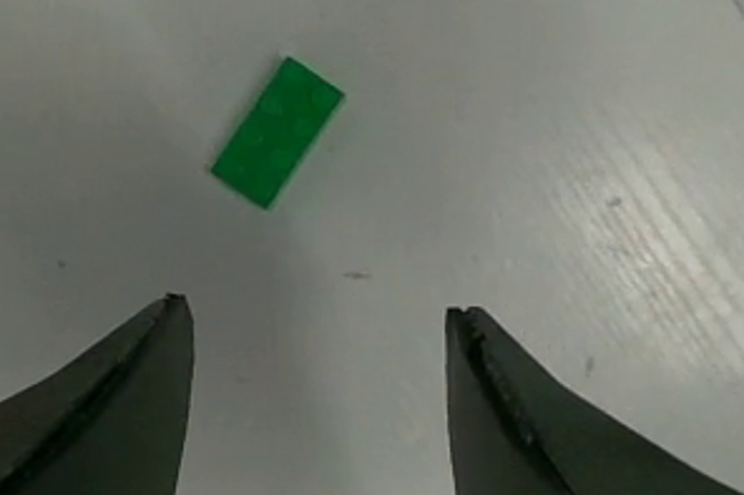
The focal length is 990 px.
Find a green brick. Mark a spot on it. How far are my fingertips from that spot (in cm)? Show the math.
Where the fingertips would meet: at (316, 326), depth ~ 14.9 cm
Green brick: at (267, 146), depth ~ 22.4 cm
Forward = object depth - fingertip depth = 22.4 - 14.9 = 7.5 cm
Right of the fingertips ~ -1.4 cm
Down from the fingertips ~ -3.2 cm
Straight-line distance = sqrt(forward**2 + right**2 + down**2) = sqrt(7.5**2 + (-1.4)**2 + (-3.2)**2) = 8.3 cm
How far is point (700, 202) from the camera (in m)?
0.230
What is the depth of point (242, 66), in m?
0.229
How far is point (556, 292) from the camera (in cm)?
23.0
